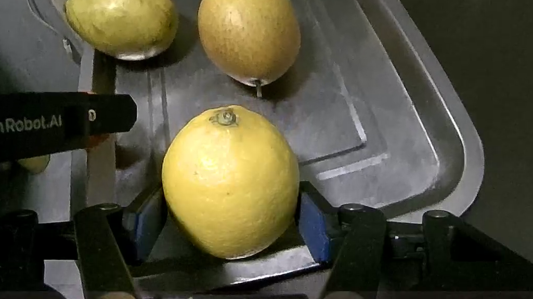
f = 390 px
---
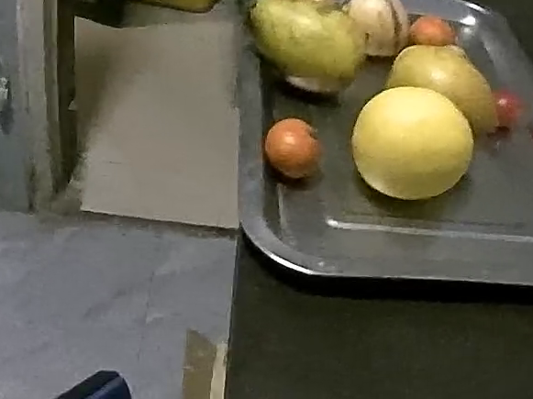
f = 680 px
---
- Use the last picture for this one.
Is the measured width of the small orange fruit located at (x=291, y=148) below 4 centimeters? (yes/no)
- Yes
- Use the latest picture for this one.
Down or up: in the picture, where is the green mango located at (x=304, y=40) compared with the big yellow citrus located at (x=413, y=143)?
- Up
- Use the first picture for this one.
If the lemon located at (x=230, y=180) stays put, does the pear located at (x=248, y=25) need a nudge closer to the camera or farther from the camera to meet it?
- Closer
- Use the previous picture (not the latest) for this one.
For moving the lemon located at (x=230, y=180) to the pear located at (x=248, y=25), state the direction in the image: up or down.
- Up
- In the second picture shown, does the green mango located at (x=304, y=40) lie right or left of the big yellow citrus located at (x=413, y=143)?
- Left
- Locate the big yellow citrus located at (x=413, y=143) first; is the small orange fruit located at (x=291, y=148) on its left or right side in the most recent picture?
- Left
